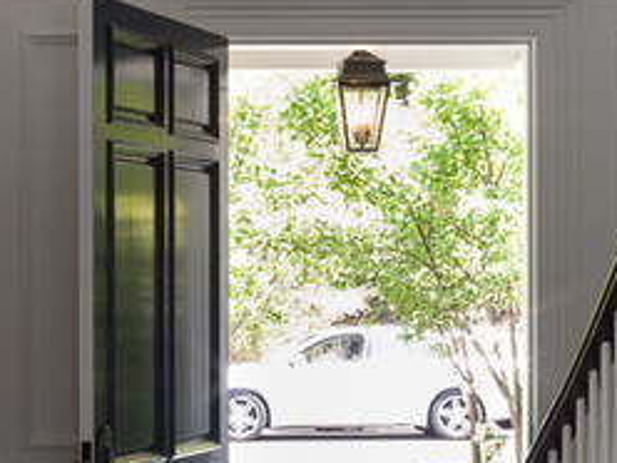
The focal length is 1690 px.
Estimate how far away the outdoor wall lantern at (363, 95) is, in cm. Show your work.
Edges: (363, 49), (363, 153)
Actual span ≈ 36.8 cm
Span in pixels = 153 - 49 = 104 px
Depth = focal length × actual span / span in pixels = 1690 × 36.8 / 104 = 598.0 cm
